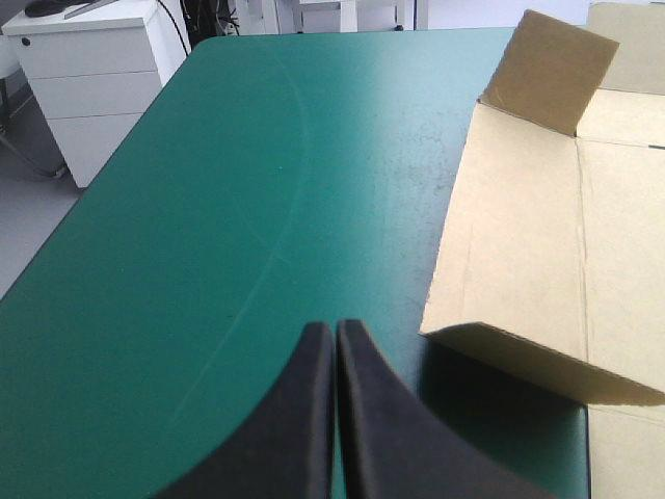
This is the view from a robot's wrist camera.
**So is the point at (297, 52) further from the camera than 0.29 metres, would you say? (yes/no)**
yes

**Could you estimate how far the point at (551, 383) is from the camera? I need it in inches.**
approximately 11.0 inches

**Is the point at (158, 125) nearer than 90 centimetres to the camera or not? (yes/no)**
yes

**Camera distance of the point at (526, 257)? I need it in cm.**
approximately 29.5 centimetres

